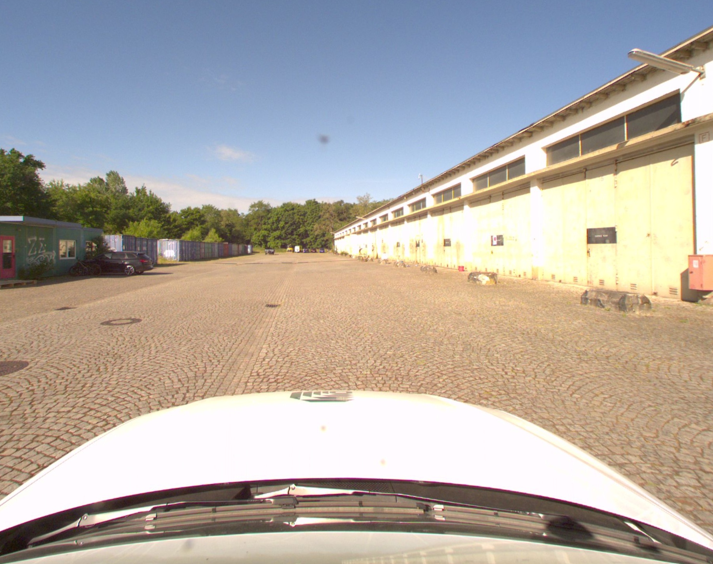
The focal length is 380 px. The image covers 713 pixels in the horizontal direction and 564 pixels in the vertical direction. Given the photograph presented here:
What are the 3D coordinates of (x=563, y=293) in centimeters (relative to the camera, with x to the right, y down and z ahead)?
(565, 27, 1131)

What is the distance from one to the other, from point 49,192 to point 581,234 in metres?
61.7

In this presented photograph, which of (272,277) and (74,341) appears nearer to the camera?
(74,341)

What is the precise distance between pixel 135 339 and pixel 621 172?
1265 centimetres

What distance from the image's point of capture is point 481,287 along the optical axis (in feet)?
43.0

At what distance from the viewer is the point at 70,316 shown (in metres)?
8.37

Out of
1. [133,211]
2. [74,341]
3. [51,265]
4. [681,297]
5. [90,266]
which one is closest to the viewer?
[74,341]

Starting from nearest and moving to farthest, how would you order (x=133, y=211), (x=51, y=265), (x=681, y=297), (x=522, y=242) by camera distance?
(x=681, y=297) → (x=522, y=242) → (x=51, y=265) → (x=133, y=211)

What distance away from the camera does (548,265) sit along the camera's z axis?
14.5 m

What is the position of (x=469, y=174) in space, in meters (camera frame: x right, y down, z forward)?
(5.72, -5.52, 19.98)

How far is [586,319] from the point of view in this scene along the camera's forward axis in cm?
766

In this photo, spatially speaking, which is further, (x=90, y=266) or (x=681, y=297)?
(x=90, y=266)

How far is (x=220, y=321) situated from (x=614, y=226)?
10948 mm

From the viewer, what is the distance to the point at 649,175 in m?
10.3

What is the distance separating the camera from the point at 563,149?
13.3 meters

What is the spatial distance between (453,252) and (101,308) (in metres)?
18.4

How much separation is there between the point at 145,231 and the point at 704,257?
177 ft

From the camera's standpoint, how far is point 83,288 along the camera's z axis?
1473 centimetres

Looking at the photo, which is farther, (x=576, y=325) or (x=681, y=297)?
(x=681, y=297)

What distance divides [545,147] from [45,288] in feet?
65.5

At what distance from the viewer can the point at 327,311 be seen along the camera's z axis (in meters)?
9.32

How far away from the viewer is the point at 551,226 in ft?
46.5

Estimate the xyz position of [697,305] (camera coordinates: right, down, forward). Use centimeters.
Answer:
(702, 43, 884)
